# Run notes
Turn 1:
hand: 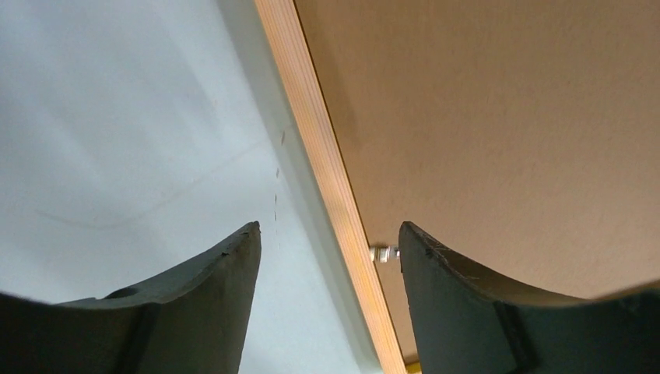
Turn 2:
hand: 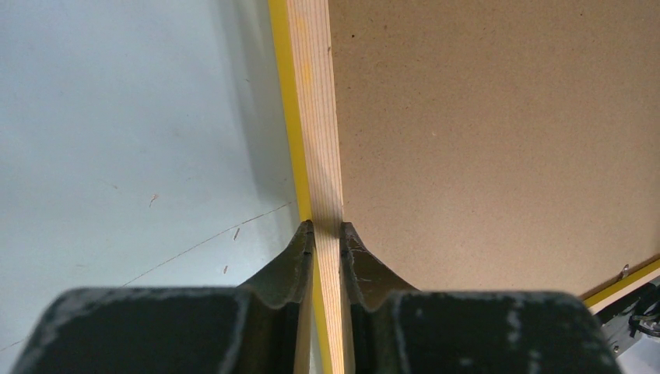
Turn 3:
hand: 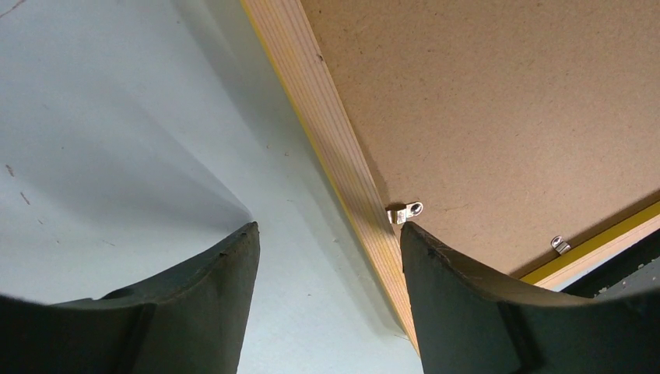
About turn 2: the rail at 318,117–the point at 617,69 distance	216 mm
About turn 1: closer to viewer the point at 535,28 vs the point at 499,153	the point at 535,28
